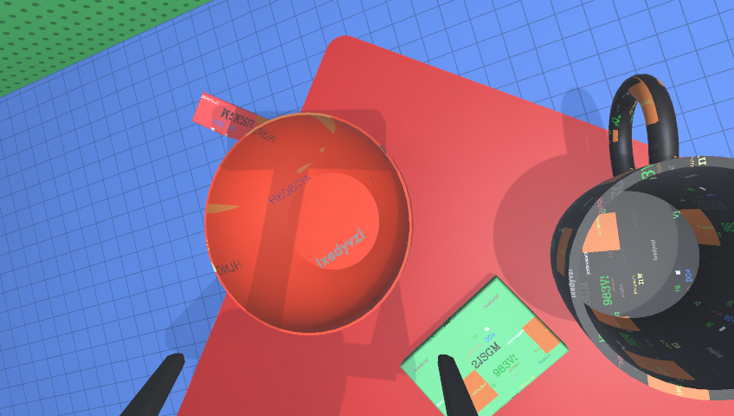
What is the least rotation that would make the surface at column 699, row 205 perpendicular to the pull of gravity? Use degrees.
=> 83
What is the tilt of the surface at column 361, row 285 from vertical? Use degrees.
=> 39
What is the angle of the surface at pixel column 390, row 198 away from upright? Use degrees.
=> 40
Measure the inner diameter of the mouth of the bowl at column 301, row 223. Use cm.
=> 11.1
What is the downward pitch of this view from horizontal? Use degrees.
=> 75
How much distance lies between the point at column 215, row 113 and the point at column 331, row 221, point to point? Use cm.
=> 9.0
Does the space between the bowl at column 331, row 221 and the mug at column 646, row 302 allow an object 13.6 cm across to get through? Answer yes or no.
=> no
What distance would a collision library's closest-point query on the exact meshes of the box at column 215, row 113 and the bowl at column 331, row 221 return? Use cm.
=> 0.8
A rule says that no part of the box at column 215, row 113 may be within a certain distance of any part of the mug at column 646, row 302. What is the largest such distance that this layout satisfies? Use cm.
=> 17.2
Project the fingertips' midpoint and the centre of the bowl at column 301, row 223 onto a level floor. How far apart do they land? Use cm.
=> 5.4
